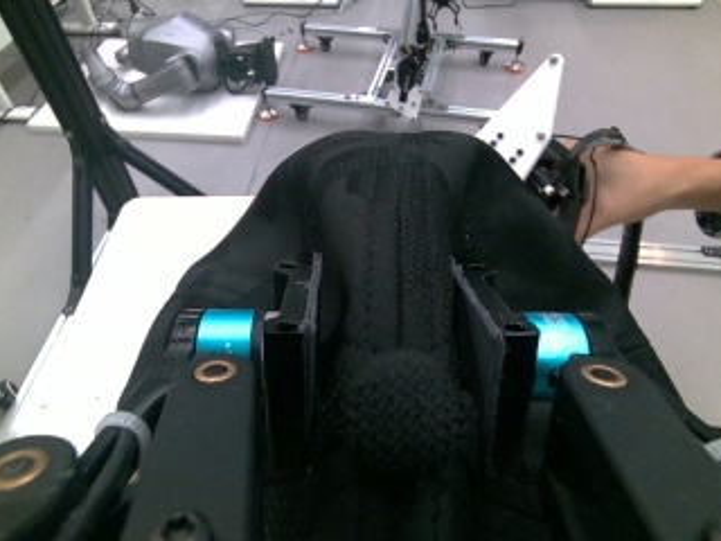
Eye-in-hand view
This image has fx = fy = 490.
Is the camera closer to point <663, 167> than to point <25, 143>?
A. Yes B. No
A
Point <661, 336> vs point <46, 201>: is the first one farther from the camera?
A. Yes B. No
B
how far away is point <683, 222> from the camera in this shot
A. 139.7 cm B. 358.6 cm C. 87.2 cm D. 223.8 cm
A
